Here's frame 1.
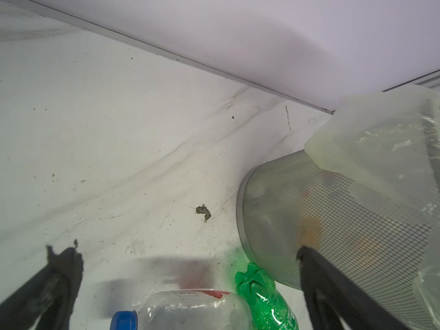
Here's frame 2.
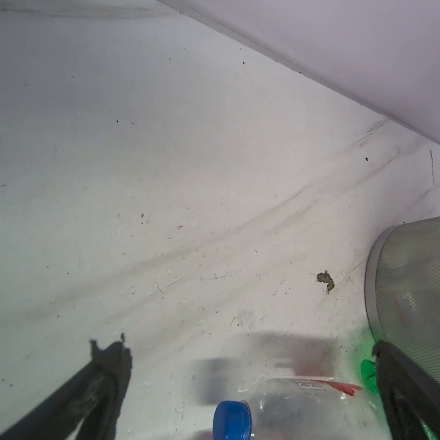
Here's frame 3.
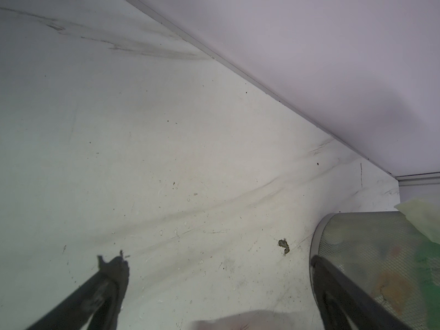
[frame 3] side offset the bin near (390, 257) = 25.8 centimetres to the right
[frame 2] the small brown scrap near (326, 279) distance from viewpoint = 32.0 centimetres
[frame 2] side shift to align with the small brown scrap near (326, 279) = 9.2 centimetres to the right
